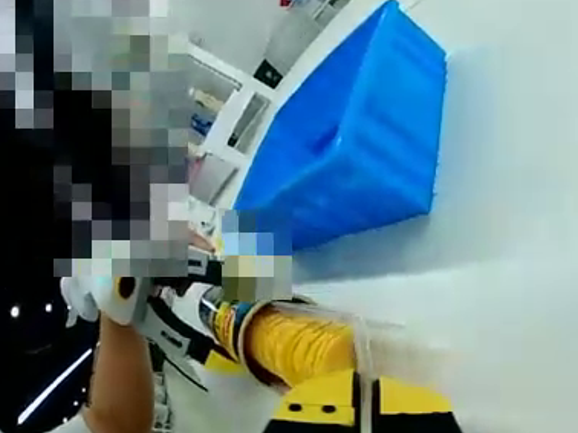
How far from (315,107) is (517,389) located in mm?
330

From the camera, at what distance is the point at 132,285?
0.858ft

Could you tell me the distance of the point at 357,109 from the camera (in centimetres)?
15.6

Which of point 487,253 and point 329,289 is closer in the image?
point 487,253

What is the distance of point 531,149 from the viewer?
0.124 meters

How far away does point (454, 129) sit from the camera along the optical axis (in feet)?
0.612

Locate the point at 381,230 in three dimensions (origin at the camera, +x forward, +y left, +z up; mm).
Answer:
(217, -64, -10)

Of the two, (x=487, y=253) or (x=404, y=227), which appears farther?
(x=404, y=227)

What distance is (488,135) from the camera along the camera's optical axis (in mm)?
156

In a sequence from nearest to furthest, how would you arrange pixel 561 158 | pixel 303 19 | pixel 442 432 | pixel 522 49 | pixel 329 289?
pixel 442 432
pixel 561 158
pixel 522 49
pixel 329 289
pixel 303 19

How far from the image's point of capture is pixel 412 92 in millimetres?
189

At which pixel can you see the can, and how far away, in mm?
(230, 323), 222 mm

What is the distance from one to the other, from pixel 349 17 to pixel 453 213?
0.789 meters

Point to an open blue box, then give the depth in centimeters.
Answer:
[350,147], 15.2 centimeters

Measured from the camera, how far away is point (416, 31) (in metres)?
0.206

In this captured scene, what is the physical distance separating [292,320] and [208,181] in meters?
1.261

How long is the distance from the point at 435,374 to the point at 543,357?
0.055 m

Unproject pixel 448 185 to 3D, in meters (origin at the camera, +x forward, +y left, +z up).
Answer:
(0.172, -0.093, 0.018)

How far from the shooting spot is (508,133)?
0.465 ft
